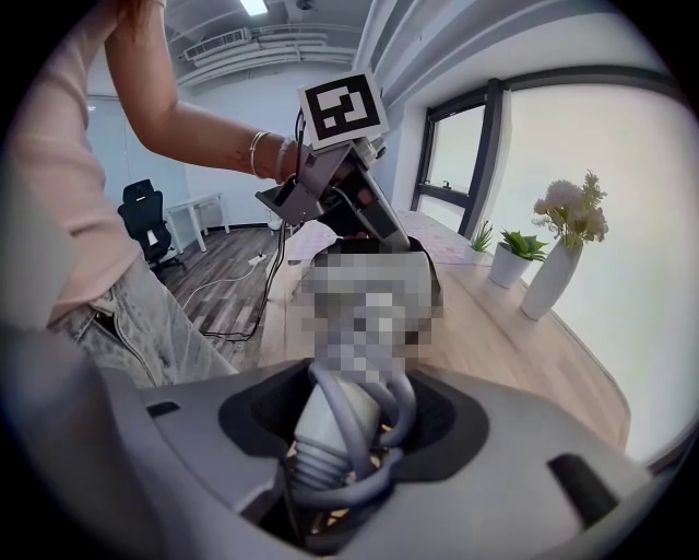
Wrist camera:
(1) Can you tell if point (243,272) is closer to the camera than point (227,205)? Return JSON.
Solution: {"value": true}
(2) How far does the camera sit from point (404,213)? I need it in m. Return JSON.
Solution: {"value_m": 0.96}
(3) distance camera point (306,177)
I need it in m. Return JSON.
Solution: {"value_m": 0.12}
(4) Between point (250,295) and point (235,257), which is at greater depth? Return JSON.
Solution: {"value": "point (235,257)"}
(5) Need depth of point (257,293) from the camera. I need it in m. Return JSON.
Solution: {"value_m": 1.38}
